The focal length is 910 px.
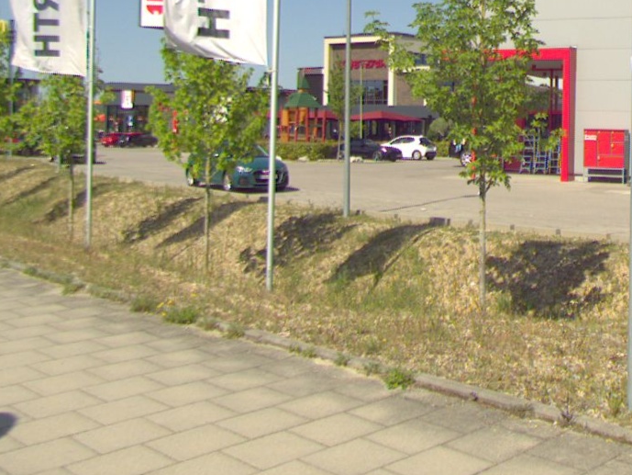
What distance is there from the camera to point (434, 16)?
37.5 ft

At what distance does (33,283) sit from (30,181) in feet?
107

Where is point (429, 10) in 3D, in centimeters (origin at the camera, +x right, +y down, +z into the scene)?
(141, -276, 1141)

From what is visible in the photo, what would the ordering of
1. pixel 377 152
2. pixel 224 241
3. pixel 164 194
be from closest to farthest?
pixel 224 241 < pixel 164 194 < pixel 377 152

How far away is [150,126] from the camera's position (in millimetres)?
17236

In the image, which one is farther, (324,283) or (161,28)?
(324,283)

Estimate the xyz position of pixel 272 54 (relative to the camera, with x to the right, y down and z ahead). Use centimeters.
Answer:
(-60, -249, 1316)

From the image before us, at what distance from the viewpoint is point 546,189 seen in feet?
84.7

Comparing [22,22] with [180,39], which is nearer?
[180,39]

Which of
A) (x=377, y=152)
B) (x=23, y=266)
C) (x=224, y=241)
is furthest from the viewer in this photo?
(x=377, y=152)

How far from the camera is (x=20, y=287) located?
8.61 meters

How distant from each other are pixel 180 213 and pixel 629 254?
13.8 metres

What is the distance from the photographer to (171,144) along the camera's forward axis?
16751mm

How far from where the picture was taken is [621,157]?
27917 mm

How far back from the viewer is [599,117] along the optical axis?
28.9m

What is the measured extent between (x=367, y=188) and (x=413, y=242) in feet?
35.3

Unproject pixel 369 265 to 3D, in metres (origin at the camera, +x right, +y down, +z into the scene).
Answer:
(0.97, 0.47, 16.49)

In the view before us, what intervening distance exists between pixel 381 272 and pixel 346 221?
319 centimetres

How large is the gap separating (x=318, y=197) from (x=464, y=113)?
13.3 m

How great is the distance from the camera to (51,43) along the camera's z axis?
751 inches

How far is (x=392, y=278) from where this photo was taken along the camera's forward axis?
14627mm

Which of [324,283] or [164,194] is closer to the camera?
[324,283]

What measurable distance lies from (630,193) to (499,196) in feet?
12.4
